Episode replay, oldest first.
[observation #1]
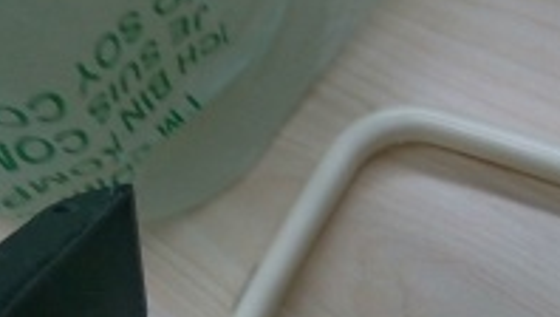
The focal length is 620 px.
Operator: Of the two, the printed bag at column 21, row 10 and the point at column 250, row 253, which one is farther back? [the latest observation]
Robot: point at column 250, row 253
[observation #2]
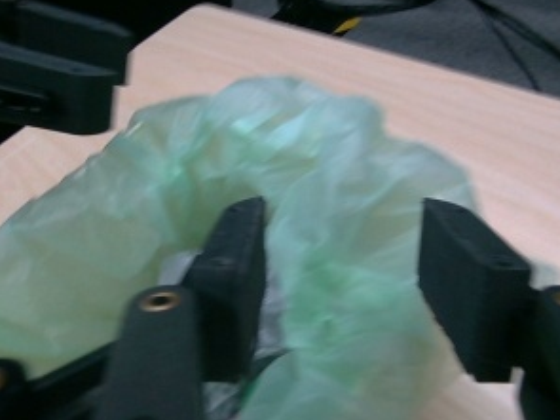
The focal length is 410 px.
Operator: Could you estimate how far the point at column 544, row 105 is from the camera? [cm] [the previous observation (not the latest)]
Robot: 19.2
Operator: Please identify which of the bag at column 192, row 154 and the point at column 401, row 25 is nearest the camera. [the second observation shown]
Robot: bag at column 192, row 154
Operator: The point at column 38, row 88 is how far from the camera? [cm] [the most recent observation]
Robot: 12.1
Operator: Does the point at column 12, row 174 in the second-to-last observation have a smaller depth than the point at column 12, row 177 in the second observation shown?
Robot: yep
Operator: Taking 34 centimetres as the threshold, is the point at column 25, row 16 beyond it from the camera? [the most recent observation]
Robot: nope
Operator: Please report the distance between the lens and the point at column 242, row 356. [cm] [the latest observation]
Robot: 7.7
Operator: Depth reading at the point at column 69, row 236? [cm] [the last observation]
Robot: 19.4
